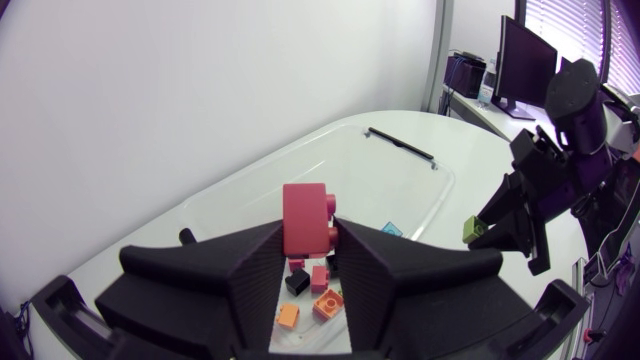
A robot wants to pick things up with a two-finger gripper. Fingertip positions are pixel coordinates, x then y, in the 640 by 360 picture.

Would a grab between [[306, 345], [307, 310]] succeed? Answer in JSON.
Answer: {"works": false, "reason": "slips"}

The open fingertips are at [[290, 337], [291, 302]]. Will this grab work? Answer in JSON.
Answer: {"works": true}

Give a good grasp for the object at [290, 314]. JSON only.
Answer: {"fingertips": [[274, 316], [306, 322]]}

